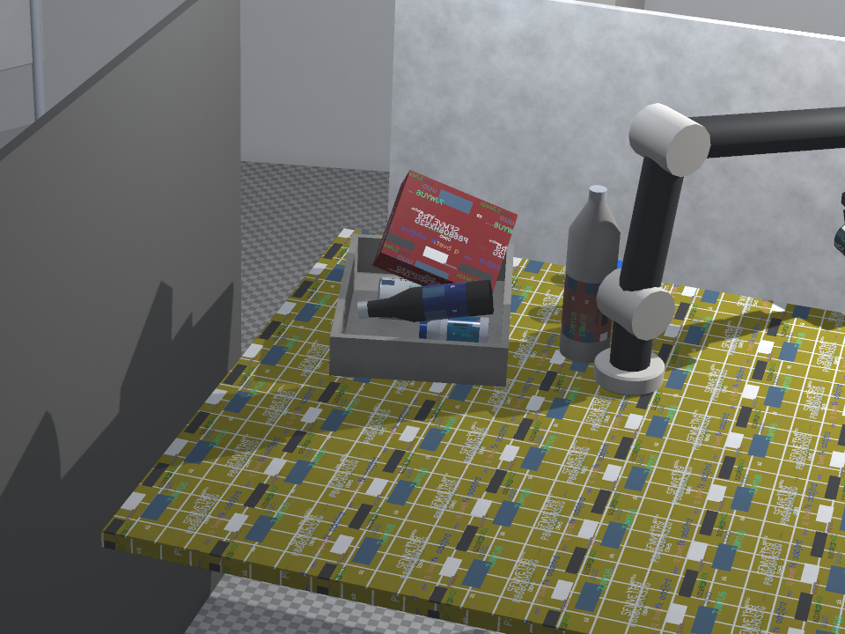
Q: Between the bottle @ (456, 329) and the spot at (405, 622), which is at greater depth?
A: The spot at (405, 622).
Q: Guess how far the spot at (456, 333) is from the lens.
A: 3.6 m.
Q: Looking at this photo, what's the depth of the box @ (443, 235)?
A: 3.6 m.
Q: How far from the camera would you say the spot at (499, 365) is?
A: 3.5 m.
